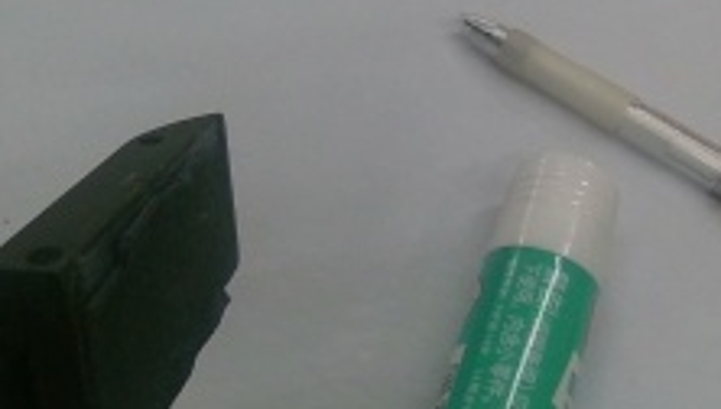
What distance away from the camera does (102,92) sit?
0.18 metres

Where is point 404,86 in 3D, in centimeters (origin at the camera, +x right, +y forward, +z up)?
(1.2, 18.7, 3.2)

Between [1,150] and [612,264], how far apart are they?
0.475 feet

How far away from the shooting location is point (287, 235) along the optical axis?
0.543ft

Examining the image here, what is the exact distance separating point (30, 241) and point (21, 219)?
101 millimetres

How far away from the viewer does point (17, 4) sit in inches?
7.51

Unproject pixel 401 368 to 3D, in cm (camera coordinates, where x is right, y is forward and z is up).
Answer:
(0.9, 15.3, -3.4)

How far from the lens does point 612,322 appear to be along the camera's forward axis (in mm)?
160

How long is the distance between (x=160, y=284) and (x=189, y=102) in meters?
0.11

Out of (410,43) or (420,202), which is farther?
(410,43)

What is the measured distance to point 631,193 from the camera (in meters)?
0.18

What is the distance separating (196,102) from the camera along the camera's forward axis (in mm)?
181

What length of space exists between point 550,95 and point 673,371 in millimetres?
78

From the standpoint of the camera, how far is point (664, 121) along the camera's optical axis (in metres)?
0.18

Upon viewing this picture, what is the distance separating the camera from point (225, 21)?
19.4 cm

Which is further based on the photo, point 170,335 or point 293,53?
point 293,53

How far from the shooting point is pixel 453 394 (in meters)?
0.13

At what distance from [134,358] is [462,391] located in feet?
0.23

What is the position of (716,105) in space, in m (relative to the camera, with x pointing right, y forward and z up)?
(0.104, 0.192, 0.029)

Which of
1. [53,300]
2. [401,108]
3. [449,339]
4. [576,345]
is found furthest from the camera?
[401,108]

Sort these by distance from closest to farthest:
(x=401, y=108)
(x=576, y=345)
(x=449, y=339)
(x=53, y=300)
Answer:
(x=53, y=300) → (x=576, y=345) → (x=449, y=339) → (x=401, y=108)

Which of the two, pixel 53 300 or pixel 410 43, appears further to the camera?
pixel 410 43

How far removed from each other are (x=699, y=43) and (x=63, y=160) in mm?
180
